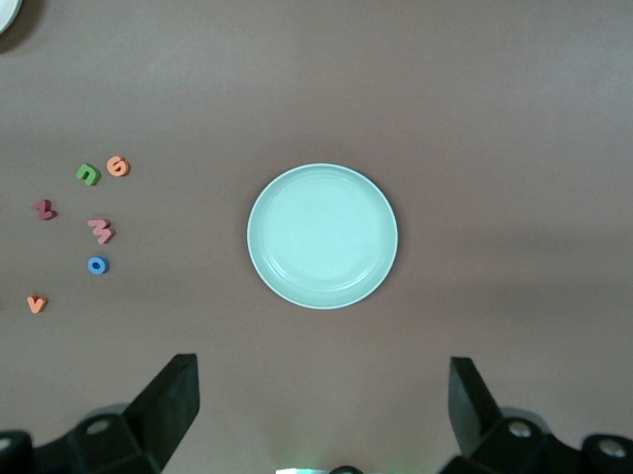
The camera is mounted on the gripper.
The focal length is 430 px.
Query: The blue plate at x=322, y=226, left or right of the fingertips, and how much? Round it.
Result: left by 3 centimeters
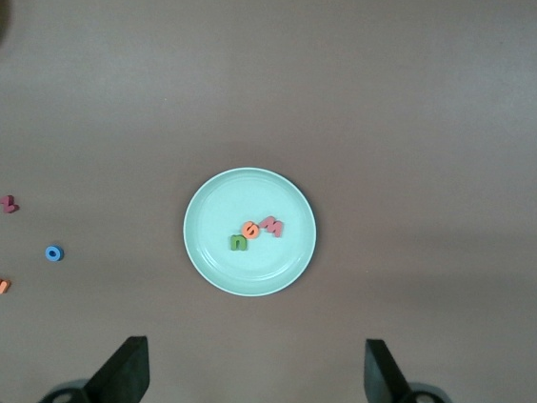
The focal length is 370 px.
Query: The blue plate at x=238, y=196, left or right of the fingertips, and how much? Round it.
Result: left by 5 centimeters
